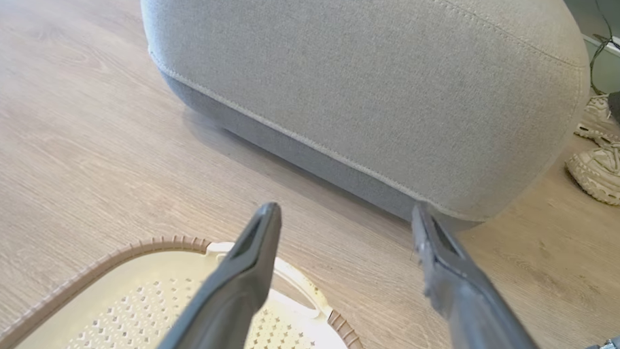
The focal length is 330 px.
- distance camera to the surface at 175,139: 57.6 cm
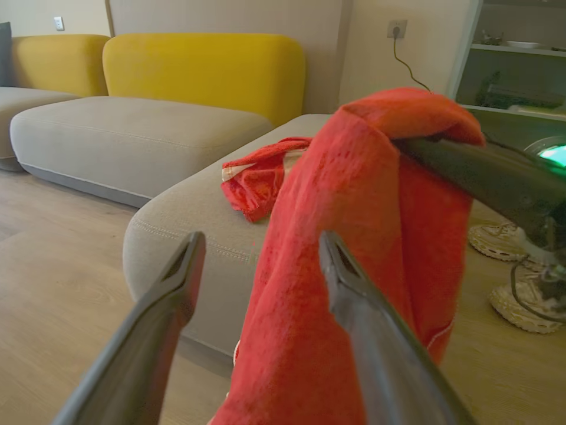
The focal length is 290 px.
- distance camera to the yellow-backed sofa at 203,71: 130.2 cm
